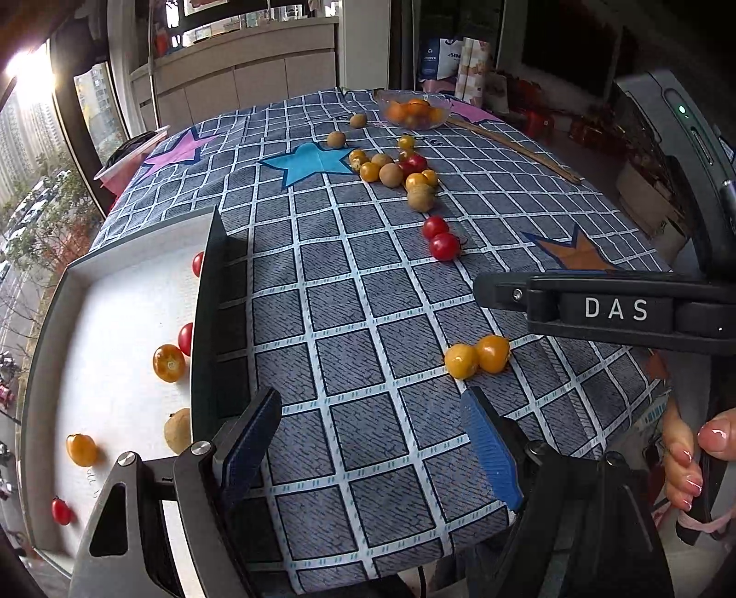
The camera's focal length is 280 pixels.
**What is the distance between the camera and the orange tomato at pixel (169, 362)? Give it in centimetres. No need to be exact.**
14

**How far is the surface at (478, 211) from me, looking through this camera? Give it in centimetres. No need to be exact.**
25

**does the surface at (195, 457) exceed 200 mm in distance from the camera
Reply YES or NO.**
NO

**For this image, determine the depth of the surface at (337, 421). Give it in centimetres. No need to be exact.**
14

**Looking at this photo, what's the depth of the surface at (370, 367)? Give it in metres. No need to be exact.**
0.16

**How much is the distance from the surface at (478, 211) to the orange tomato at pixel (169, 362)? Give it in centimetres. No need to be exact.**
29

